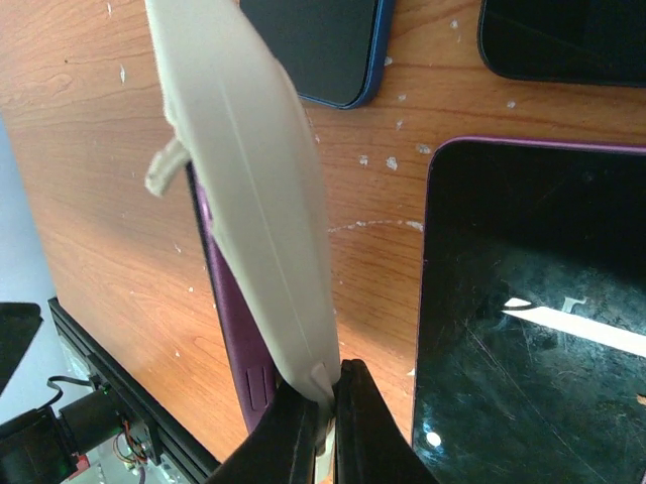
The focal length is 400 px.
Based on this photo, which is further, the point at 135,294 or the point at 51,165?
the point at 51,165

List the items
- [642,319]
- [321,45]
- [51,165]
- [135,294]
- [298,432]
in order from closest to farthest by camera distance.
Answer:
[298,432] → [642,319] → [321,45] → [135,294] → [51,165]

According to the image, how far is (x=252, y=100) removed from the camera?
0.202 feet

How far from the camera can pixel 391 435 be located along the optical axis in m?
0.063

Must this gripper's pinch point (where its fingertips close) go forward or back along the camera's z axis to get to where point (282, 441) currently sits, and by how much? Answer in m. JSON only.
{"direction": "back", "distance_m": 0.035}

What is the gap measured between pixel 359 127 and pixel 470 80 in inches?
1.70

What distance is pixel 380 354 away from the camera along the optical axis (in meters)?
0.173

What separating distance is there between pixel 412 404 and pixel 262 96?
0.489 feet

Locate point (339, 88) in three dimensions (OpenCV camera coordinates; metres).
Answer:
(0.006, -0.053, 0.137)

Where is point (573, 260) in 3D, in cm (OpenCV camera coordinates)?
(6.5, 0.5, 10.1)

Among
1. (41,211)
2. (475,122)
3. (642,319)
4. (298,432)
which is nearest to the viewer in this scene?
(298,432)

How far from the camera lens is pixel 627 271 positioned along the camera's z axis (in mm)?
94

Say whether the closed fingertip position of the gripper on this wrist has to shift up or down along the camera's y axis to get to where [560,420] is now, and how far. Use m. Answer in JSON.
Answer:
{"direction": "down", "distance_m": 0.021}

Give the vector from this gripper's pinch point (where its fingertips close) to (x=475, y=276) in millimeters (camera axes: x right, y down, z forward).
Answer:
(46, -21, 26)

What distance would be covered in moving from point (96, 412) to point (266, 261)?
52.9cm

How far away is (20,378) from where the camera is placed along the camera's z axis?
69.8cm

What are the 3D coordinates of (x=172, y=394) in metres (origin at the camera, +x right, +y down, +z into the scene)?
(-0.147, 0.151, 0.384)

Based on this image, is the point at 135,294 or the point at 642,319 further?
the point at 135,294

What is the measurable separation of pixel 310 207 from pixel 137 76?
234 millimetres

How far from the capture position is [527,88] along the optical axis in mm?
105

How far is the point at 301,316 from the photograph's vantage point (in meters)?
0.074

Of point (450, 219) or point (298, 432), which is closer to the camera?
point (298, 432)

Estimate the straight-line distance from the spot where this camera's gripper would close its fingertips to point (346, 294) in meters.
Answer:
0.081

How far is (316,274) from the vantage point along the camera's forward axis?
0.239 ft

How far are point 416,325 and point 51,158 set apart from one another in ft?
1.485

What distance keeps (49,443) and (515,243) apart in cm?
53.0

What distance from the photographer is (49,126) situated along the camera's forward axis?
0.403m
